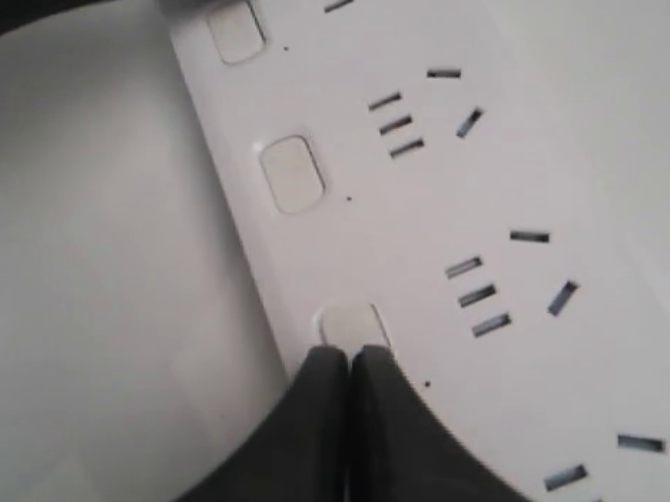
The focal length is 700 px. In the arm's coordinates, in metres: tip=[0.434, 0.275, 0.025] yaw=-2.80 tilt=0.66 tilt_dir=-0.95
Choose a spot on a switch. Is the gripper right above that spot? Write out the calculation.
Switch: at (355, 322)
Where the gripper would land: (383, 434)
Error right in the picture ~ -0.002 m
Error up in the picture ~ 0.022 m
Picture right, in the arm's axes = (cos(yaw), sin(yaw)) = (cos(-2.80), sin(-2.80)) = (-0.942, -0.335)
Picture up, in the arm's axes = (-sin(yaw), cos(yaw)) = (0.335, -0.942)
Move = error right * picture right + error up * picture up = -0.002 * (-0.942, -0.335) + 0.022 * (0.335, -0.942) = (0.009, -0.020) m
Target = tip + move = (0.434, 0.275) + (0.009, -0.020) = (0.443, 0.255) m
Length of the move = sqrt(0.009**2 + (-0.020)**2) = 0.022 m
Lined up (within 0.02 m)? 0.022 >= 0.02, so no
